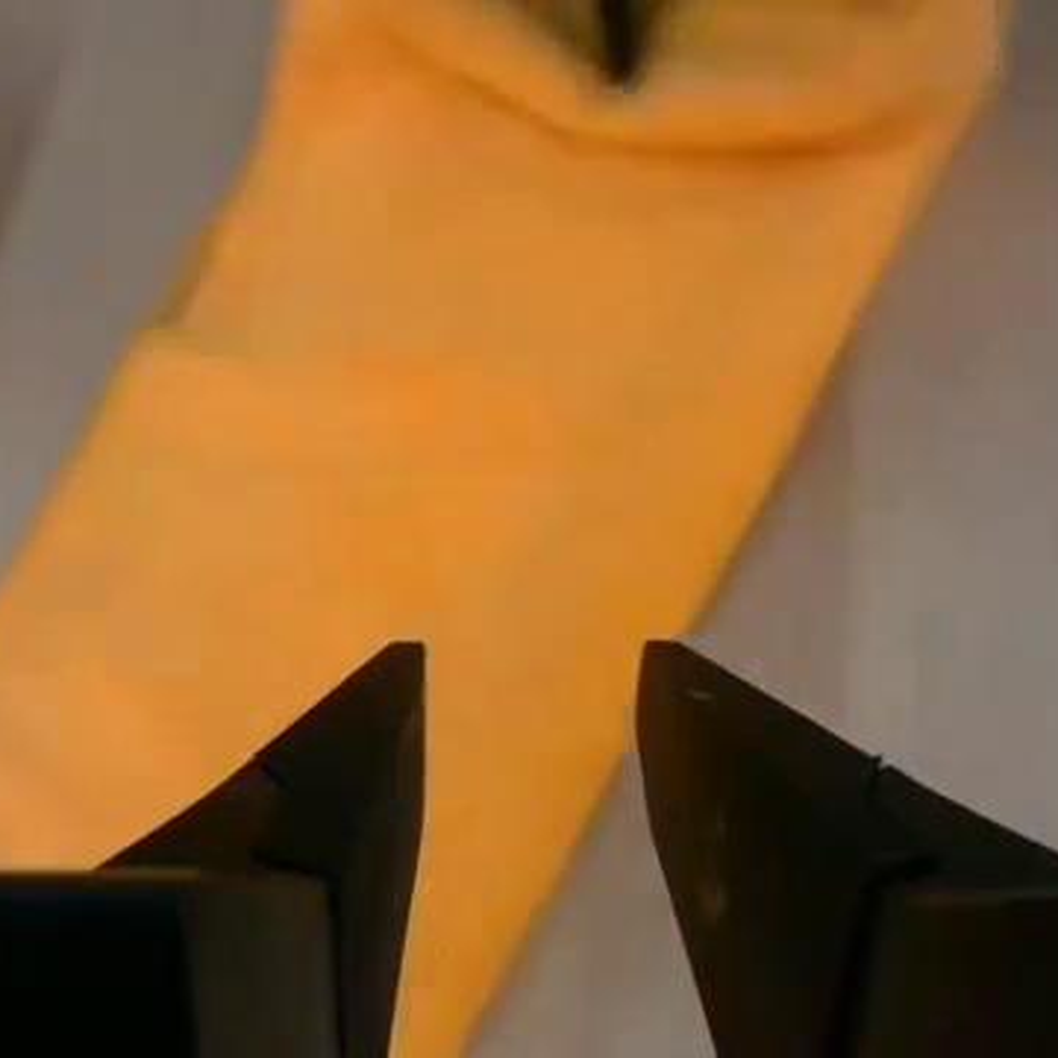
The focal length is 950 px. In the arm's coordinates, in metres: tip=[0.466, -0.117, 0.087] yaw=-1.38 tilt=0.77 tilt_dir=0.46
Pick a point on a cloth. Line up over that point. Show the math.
Cloth: pixel (465, 386)
Going straight down, the gripper lands at: (609, 798)
Gap right in the image ≈ -0.026 m
Gap up in the image ≈ 0.094 m
Image right, in the arm's axes = (cos(yaw), sin(yaw)) = (cos(-1.38), sin(-1.38)) = (0.190, -0.982)
Image up, in the arm's axes = (-sin(yaw), cos(yaw)) = (0.982, 0.190)
Move = gap right × image right + gap up × image up = -0.026 × (0.190, -0.982) + 0.094 × (0.982, 0.190) = (0.087, 0.043) m
Target = tip + move = (0.466, -0.117) + (0.087, 0.043) = (0.553, -0.074) m
Length of the move = √(0.087² + 0.043²) = 0.097 m
Lined up to begin with (within 0.02 m)? 0.097 ≥ 0.02, so no
